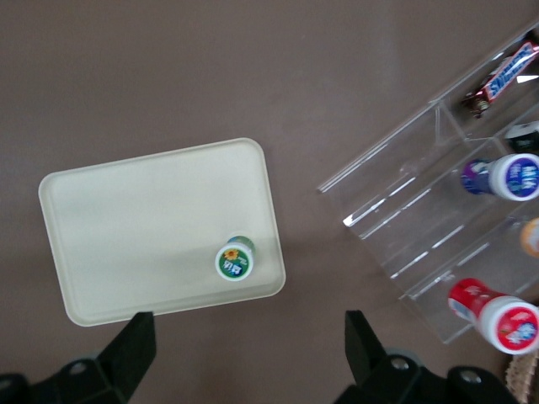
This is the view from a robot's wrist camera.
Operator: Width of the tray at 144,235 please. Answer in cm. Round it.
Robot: 27
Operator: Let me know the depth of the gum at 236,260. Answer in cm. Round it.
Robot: 45
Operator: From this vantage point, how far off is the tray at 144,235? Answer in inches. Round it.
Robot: 22
